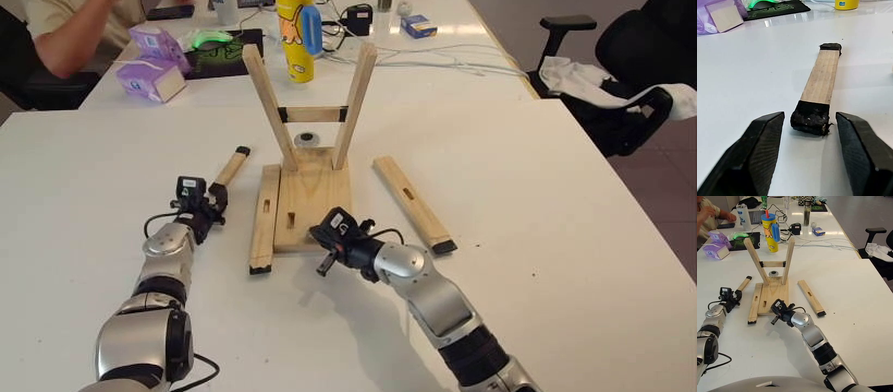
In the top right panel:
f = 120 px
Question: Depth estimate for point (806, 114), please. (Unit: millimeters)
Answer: It's roughly 97mm from the lens.

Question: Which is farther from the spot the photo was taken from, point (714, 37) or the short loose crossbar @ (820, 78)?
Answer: Point (714, 37), by depth.

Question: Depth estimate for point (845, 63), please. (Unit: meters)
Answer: It's 0.160m away.

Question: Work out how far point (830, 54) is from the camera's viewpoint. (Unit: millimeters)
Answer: I'd say 155mm.

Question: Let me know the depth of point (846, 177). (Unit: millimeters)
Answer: Somewhere near 69mm.

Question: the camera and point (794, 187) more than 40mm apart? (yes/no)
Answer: yes

